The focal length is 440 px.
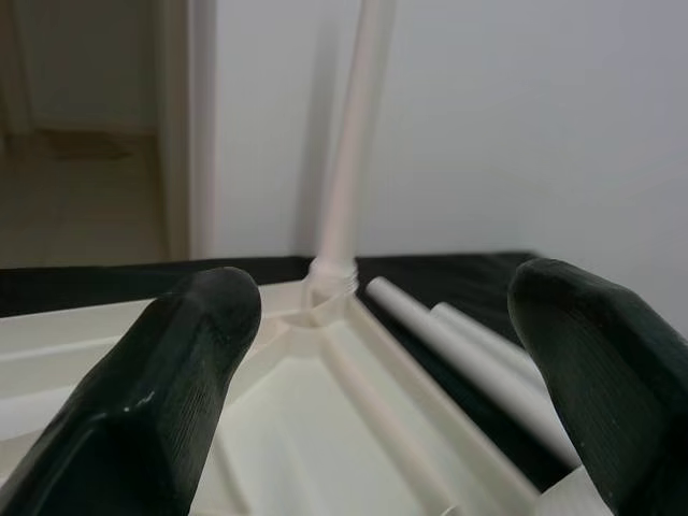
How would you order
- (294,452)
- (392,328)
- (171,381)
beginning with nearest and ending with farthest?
(171,381)
(294,452)
(392,328)

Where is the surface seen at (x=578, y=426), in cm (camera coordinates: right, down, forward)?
(4.1, 3.0, 7.7)

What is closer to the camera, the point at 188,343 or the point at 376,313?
the point at 188,343

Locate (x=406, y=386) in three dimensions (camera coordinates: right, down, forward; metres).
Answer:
(0.047, 0.105, 0.355)

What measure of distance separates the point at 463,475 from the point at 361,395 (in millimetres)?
89

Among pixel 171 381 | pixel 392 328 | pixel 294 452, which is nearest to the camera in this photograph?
pixel 171 381

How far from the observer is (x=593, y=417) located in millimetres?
72

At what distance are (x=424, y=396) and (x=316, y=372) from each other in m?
0.09

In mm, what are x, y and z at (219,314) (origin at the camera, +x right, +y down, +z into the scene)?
(-24, 10, 79)

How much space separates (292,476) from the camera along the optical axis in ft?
0.86

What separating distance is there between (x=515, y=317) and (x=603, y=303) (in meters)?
0.03

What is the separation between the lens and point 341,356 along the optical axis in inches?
14.37

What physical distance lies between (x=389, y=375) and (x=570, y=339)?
0.31 meters

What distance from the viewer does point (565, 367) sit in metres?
0.08

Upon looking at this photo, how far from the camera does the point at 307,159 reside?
54.4cm

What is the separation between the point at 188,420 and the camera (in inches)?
2.57

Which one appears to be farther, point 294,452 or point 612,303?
point 294,452

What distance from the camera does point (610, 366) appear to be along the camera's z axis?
66mm

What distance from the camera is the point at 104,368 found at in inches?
2.37

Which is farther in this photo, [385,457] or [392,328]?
[392,328]

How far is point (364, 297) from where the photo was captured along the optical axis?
51.2 centimetres
